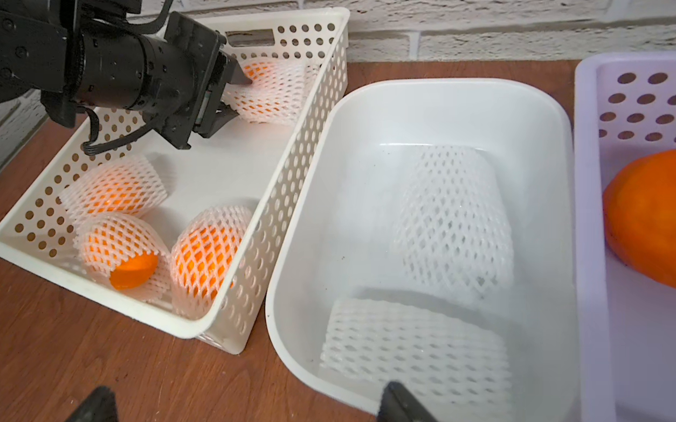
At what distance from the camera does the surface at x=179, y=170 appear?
Maybe 0.393 meters.
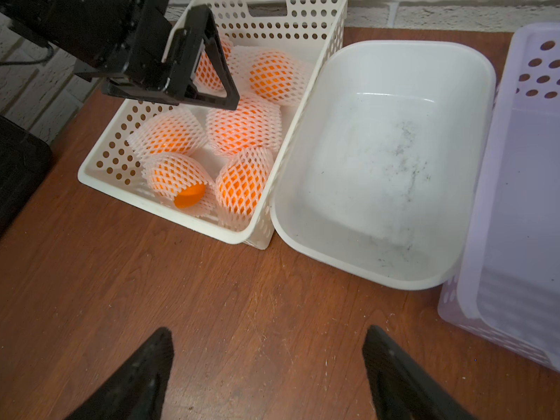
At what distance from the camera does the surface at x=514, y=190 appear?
Maybe 0.243 meters.
